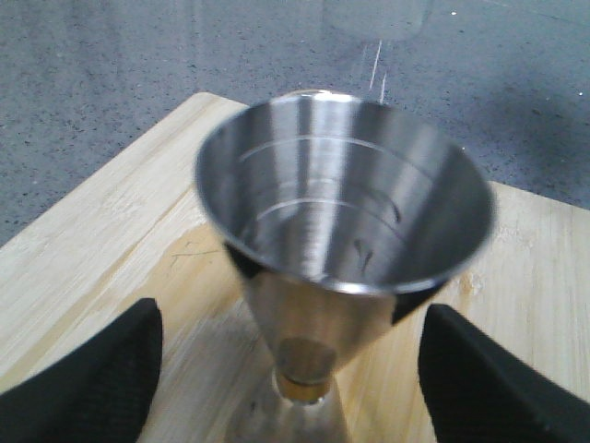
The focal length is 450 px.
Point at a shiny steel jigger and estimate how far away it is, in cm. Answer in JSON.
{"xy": [347, 208], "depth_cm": 11.5}
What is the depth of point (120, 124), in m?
0.302
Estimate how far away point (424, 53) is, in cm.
44.0
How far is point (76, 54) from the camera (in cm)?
36.2
